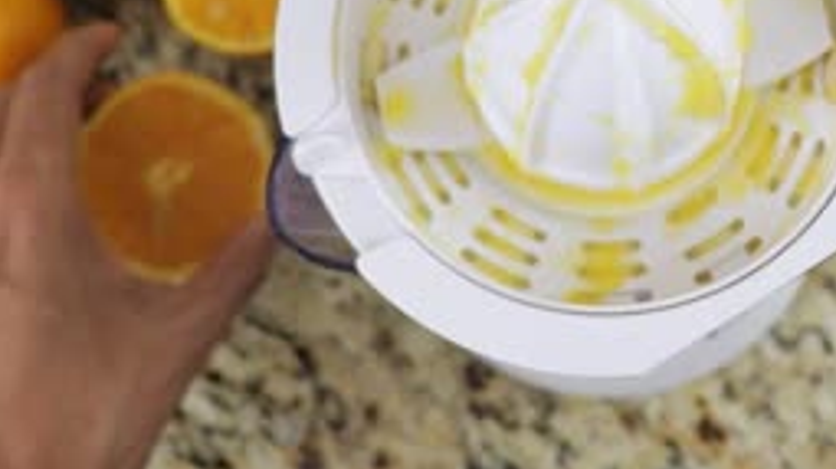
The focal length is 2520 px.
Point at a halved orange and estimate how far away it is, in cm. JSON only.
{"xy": [172, 172], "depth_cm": 88.5}
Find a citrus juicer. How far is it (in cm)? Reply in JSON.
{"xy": [631, 50], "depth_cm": 74.2}
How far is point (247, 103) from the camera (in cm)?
91.2
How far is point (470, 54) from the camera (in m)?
0.737
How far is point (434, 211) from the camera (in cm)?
73.8
